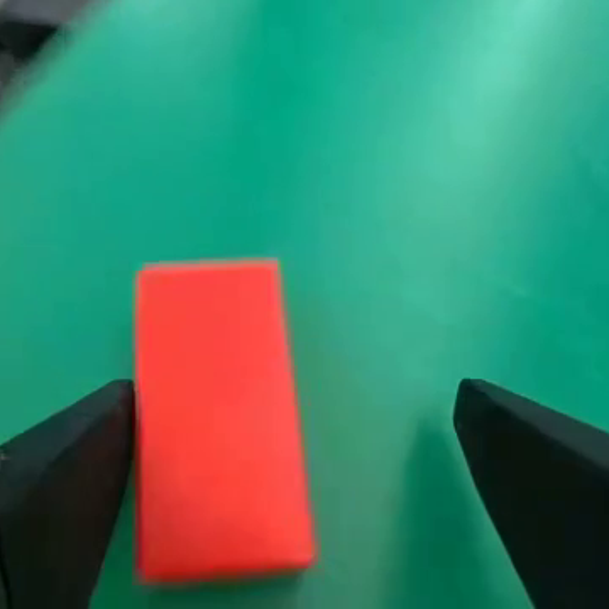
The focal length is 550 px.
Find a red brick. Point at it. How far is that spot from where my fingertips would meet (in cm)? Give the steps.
Where the fingertips would meet: pixel (298, 400), depth ≈ 10.9 cm
Red brick: pixel (213, 415), depth ≈ 9.6 cm
Forward = object depth - fingertip depth = 9.6 - 10.9 = -1.3 cm
Right of the fingertips ≈ -1.6 cm
Down from the fingertips ≈ 0.0 cm
Distance = √(forward² + right² + down²) = √((-1.3)² + (-1.6)² + 0.0²) = 2.1 cm
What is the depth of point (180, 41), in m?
0.181
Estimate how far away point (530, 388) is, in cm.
12.1
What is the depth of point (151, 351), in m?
0.102
